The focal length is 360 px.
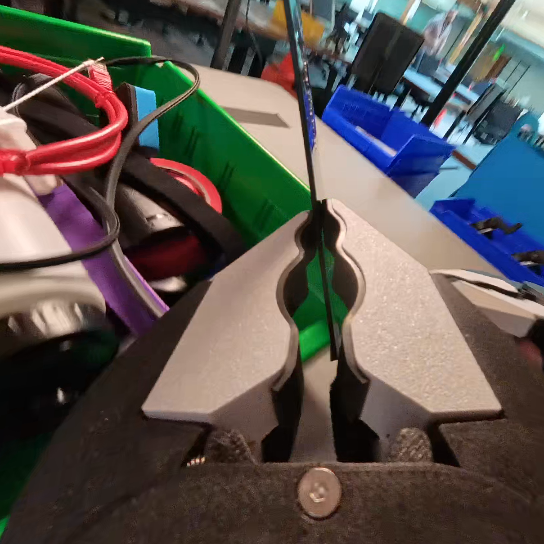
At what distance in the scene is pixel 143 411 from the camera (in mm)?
71

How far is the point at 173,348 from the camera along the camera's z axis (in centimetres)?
8.2

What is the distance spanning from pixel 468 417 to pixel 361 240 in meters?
0.058

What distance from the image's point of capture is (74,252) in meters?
0.164

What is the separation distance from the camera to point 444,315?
8.0cm

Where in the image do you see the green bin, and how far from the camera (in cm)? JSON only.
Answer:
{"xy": [241, 143], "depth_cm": 26.7}

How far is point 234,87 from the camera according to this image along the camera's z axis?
642 millimetres

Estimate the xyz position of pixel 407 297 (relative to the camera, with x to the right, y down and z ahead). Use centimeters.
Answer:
(3.4, 0.6, 8.5)

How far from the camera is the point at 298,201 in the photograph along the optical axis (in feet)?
0.806

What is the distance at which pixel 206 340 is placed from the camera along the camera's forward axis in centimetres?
8.2

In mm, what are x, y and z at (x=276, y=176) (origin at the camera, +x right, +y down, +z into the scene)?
(5, -69, 253)

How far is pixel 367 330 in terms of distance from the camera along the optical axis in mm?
79
